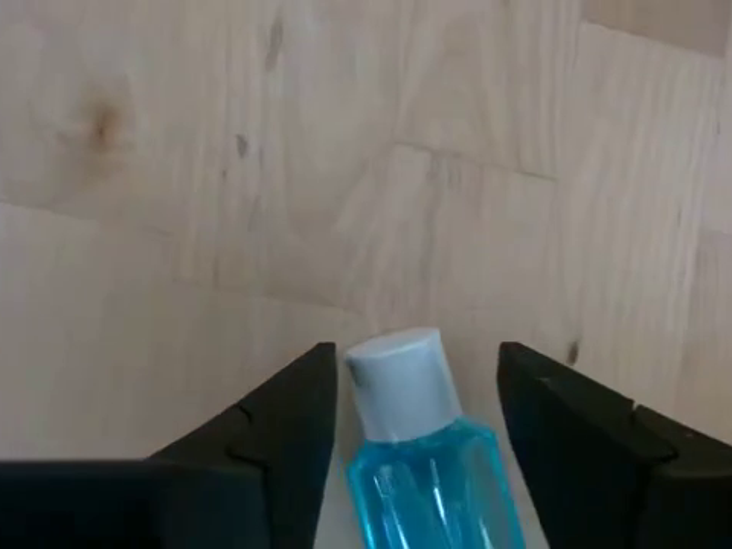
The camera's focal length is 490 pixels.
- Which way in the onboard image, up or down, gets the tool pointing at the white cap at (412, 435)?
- Down
